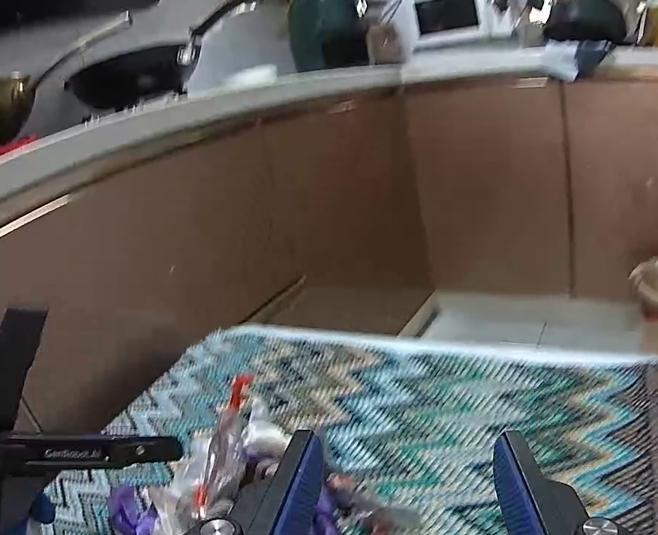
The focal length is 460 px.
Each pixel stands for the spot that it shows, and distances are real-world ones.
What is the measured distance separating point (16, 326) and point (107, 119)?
16.91 inches

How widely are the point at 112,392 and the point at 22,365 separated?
399 millimetres

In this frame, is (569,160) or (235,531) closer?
(235,531)

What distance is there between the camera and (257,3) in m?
1.538

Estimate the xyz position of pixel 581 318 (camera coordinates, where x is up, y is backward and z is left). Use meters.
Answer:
(-0.138, -1.204, -0.738)

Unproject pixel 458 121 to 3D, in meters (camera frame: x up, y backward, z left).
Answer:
(0.415, -1.212, -0.347)

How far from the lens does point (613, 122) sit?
3.187 feet

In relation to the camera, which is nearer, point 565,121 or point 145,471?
point 145,471

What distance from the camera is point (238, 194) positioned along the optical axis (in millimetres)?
785

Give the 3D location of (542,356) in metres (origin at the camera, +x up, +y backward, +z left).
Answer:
(-0.086, -0.414, -0.210)

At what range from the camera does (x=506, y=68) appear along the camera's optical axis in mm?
1076

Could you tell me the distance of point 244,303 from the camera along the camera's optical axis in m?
0.802

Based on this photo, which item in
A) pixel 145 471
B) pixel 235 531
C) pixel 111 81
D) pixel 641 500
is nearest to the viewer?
pixel 235 531

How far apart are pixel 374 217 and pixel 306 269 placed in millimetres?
296

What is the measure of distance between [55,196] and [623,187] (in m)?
1.227

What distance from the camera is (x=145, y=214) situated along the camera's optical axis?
2.070ft

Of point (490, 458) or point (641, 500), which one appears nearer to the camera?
point (641, 500)

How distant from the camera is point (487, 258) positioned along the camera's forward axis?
4.392 feet

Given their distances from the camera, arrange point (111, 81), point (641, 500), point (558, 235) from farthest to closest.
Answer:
point (558, 235)
point (111, 81)
point (641, 500)

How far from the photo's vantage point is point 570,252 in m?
1.179

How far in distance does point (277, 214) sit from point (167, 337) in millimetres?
323

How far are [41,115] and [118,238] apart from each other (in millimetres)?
653

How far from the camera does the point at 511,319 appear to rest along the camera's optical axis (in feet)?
4.419
